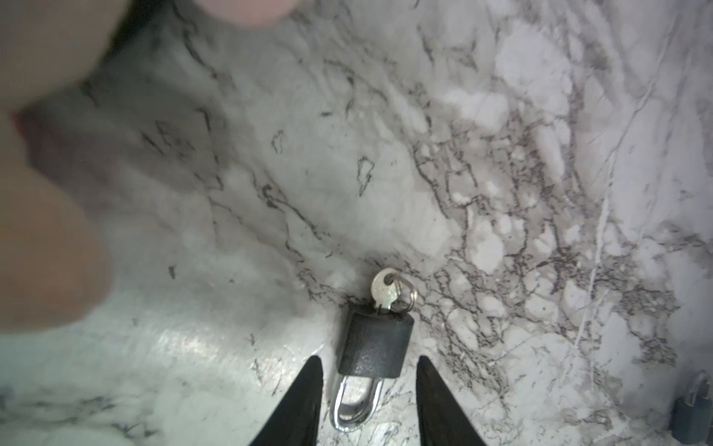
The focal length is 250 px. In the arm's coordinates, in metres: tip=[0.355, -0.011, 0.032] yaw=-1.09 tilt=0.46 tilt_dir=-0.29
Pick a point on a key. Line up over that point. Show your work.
Key: pixel (384, 284)
Going straight down, the gripper lands at: (351, 345)
Offset right in the picture ≈ 0.018 m
Offset up in the picture ≈ 0.022 m
Picture right, in the arm's axes = (cos(yaw), sin(yaw)) = (cos(-1.09), sin(-1.09)) = (0.462, -0.887)
Picture up, in the arm's axes = (-sin(yaw), cos(yaw)) = (0.887, 0.462)
Move = offset right × picture right + offset up × picture up = 0.018 × (0.462, -0.887) + 0.022 × (0.887, 0.462) = (0.028, -0.006) m
New position = tip + move = (0.355, -0.011) + (0.028, -0.006) = (0.383, -0.017) m
Length of the move = √(0.028² + (-0.006)²) = 0.029 m
Already lined up (within 0.02 m)? 0.029 ≥ 0.02, so no
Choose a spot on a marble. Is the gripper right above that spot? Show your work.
Marble: pixel (479, 144)
Going straight down, the gripper lands at: (351, 345)
Offset right in the picture ≈ 0.073 m
Offset up in the picture ≈ 0.085 m
Picture right, in the arm's axes = (cos(yaw), sin(yaw)) = (cos(-1.09), sin(-1.09)) = (0.462, -0.887)
Picture up, in the arm's axes = (-sin(yaw), cos(yaw)) = (0.887, 0.462)
Move = offset right × picture right + offset up × picture up = 0.073 × (0.462, -0.887) + 0.085 × (0.887, 0.462) = (0.109, -0.025) m
New position = tip + move = (0.355, -0.011) + (0.109, -0.025) = (0.464, -0.036) m
Length of the move = √(0.109² + (-0.025)²) = 0.112 m
Lined up (within 0.02 m)? 0.112 ≥ 0.02, so no
